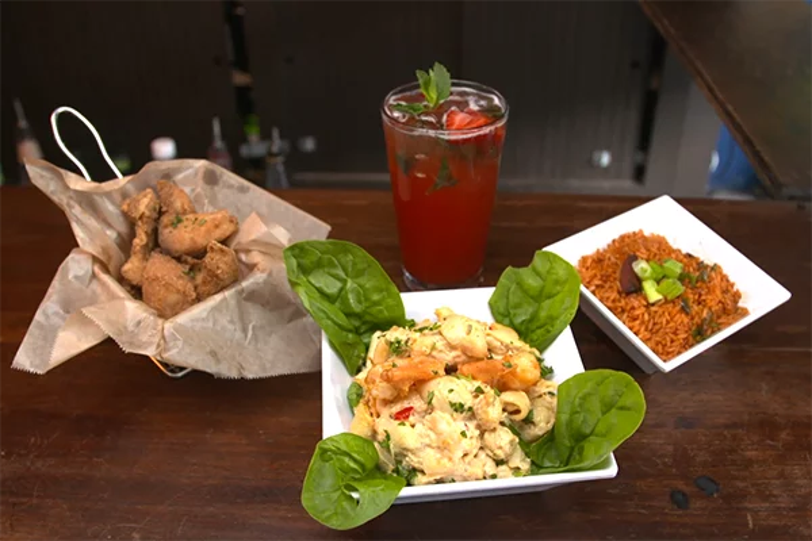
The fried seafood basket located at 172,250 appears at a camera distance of 87.7 cm.
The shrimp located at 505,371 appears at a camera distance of 75.4 cm.
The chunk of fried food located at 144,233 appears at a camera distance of 87.7 cm.
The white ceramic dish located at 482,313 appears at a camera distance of 84.3 cm.
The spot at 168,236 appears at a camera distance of 87.4 cm.
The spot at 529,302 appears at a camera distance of 83.4 cm.
